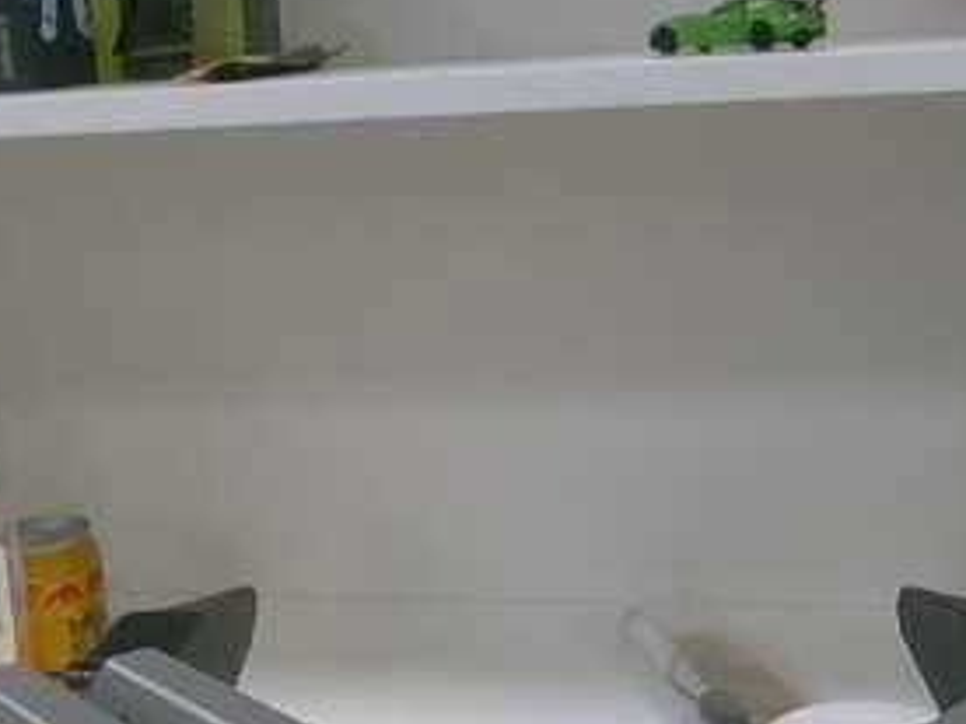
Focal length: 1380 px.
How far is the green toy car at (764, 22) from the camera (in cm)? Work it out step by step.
Real span ~ 7.9 cm
Endpoints: (651, 29), (826, 19)
Apparent span = sqrt((826 - 651)**2 + (29 - 19)**2) = 175 px
Depth = focal length * real span / apparent span = 1380 * 7.9 / 175 = 62.3 cm
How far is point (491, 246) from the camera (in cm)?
83.6
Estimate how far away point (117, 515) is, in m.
0.920
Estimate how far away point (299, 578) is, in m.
0.905
